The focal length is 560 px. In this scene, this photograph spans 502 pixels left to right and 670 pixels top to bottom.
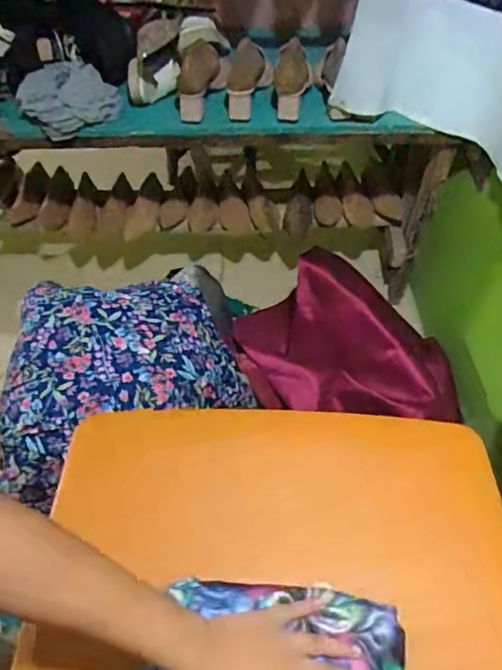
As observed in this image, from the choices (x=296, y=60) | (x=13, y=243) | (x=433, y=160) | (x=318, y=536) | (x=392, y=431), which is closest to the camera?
(x=392, y=431)

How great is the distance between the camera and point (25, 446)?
82.1 cm

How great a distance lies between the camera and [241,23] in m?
1.34

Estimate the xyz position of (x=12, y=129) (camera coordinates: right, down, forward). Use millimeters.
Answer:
(-502, -431, 1173)

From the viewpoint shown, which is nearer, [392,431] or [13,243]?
[392,431]

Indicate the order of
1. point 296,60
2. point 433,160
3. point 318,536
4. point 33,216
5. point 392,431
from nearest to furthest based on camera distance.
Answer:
point 392,431
point 318,536
point 296,60
point 433,160
point 33,216

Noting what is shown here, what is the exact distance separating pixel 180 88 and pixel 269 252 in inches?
25.36

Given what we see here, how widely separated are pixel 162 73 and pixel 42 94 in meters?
0.26

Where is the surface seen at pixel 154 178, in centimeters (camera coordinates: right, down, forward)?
(-28.1, -45.1, 162.0)

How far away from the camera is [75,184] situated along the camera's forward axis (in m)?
1.66

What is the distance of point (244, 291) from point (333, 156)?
0.67 metres

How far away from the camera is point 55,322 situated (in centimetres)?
90.2

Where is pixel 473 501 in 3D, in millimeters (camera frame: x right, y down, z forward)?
(272, 203, 677)

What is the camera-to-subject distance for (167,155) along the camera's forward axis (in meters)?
1.56

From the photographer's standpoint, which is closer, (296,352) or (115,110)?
(115,110)

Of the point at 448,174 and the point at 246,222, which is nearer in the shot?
the point at 448,174

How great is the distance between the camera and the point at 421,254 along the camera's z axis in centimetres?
155.3

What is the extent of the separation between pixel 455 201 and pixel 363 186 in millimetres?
293

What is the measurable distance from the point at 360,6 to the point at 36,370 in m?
0.93

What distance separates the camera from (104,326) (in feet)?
2.92

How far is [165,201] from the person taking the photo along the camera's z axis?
5.365 ft

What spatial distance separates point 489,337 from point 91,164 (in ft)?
3.80

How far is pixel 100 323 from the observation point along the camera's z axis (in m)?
0.90
